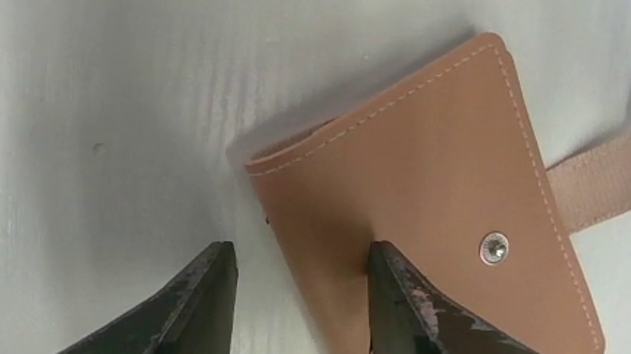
**If I wanted my jaws lined up with the tan strap, how far would I slide sideways? Measure in cm.**
9.8 cm to the right.

**How far off is the tan leather-like card holder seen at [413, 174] from the hand's fingertips? Measure in cm.**
3.5 cm.

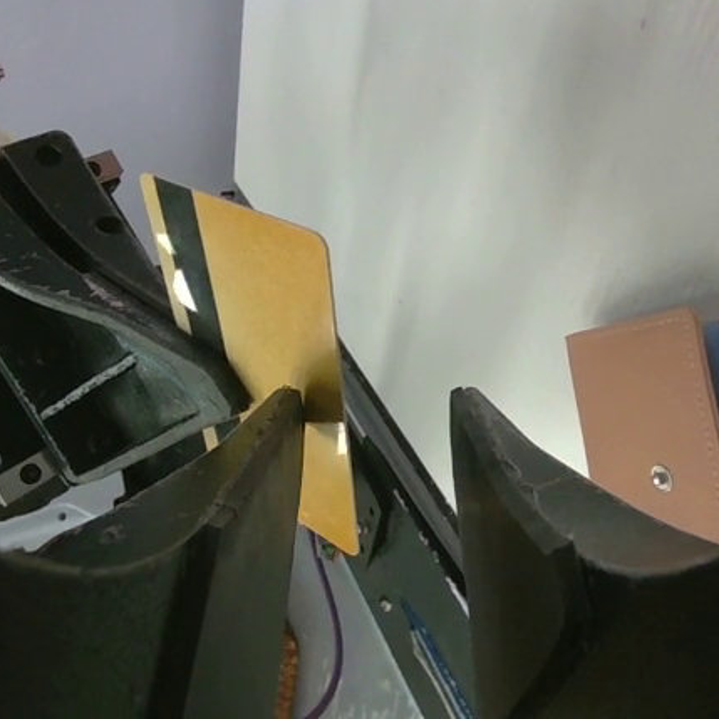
**If I wanted my jaws lined up with the card holder seen at [664, 404], how far would I slide sideways? Measure in cm.**
9.0 cm to the right.

**How far off is the gold card from the hand's fingertips? Measure in cm.**
3.8 cm.

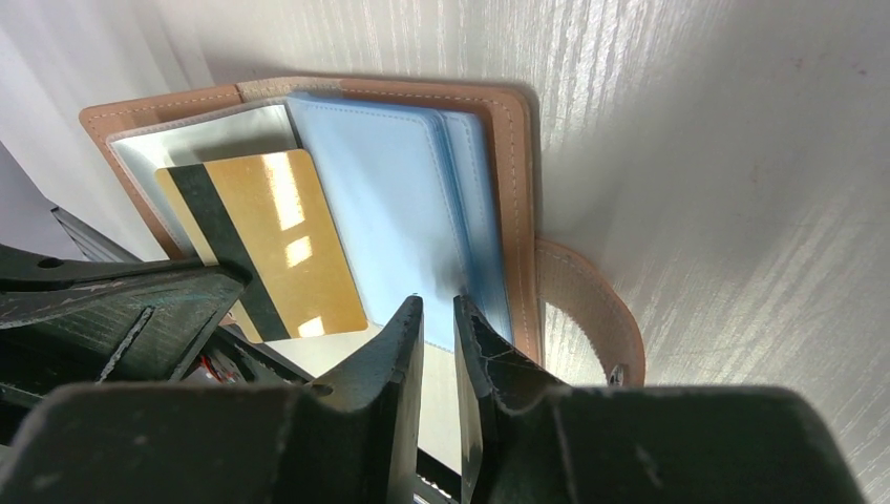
**If I wanted my jaws lined up with the gold card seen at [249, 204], how far would I slide sideways? Measure in cm.**
6.4 cm to the left.

**How far off is the tan strap seen at [573, 286] from the hand's fingertips? Measure in cm.**
4.7 cm.

